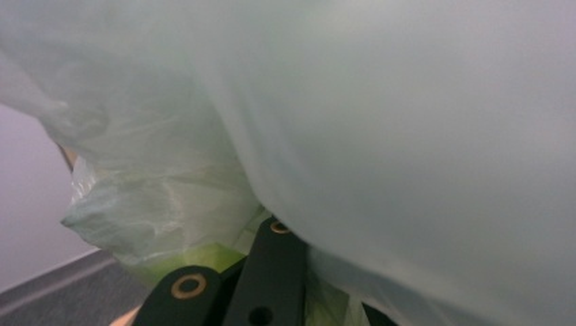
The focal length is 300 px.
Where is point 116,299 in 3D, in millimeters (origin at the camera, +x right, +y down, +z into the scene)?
(-731, 578, 1242)

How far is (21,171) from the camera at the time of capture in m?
1.159

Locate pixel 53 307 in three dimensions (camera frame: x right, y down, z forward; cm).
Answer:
(-98.3, 60.5, 122.7)

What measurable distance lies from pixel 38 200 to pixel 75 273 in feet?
1.310

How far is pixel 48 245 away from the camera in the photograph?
1.290 metres

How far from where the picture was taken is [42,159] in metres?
1.193

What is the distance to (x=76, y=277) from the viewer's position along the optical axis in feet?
4.463

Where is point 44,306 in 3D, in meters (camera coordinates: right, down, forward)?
(-1.028, 0.602, 1.233)

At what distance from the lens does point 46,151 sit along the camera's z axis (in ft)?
3.919

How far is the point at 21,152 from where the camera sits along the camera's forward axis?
1143 millimetres

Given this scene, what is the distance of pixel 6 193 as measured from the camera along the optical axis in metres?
1.149

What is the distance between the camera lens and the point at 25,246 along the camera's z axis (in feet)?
4.058

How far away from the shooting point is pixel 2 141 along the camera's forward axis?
1.100 meters
